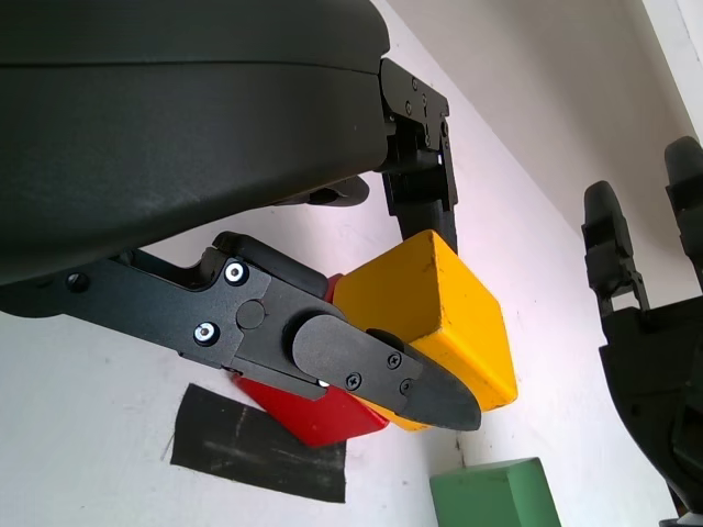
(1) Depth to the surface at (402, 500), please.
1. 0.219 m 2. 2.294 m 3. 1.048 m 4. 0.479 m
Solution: 1
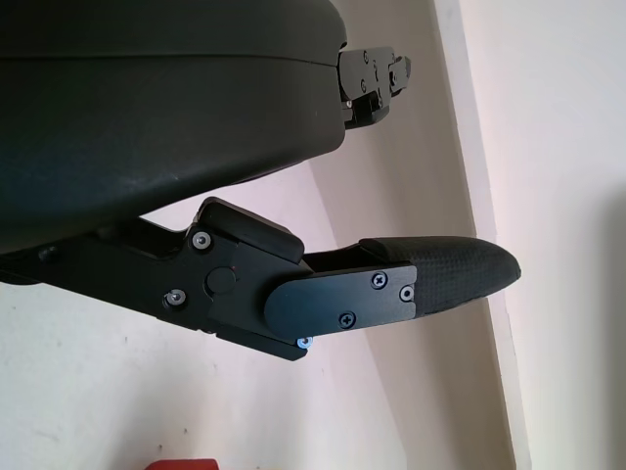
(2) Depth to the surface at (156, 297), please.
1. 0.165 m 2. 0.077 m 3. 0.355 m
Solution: 2
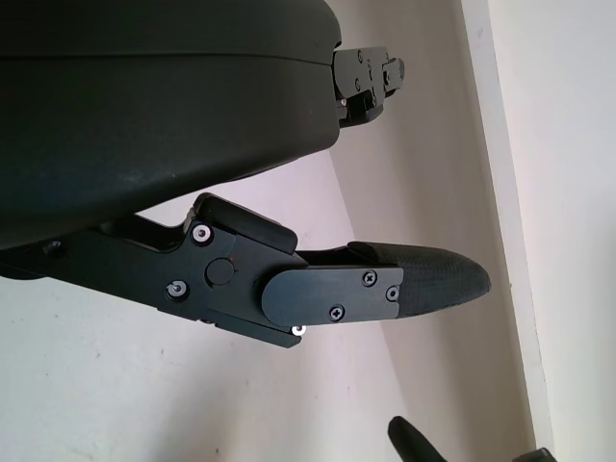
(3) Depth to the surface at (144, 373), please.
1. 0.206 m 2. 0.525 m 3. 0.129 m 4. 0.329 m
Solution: 1
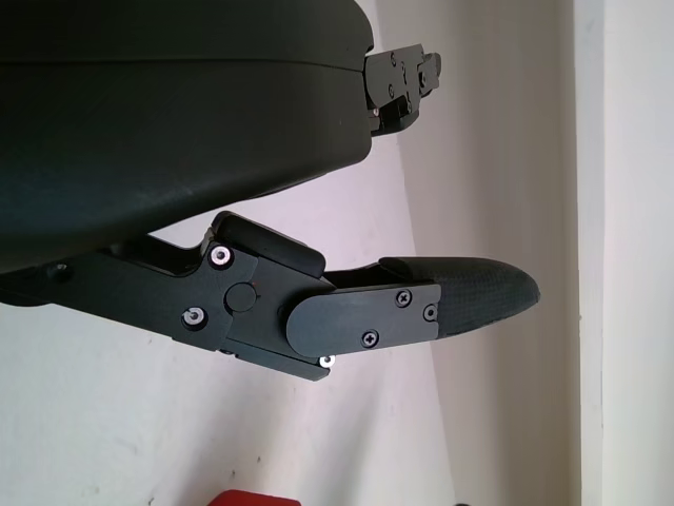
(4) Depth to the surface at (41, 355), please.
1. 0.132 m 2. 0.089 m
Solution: 1
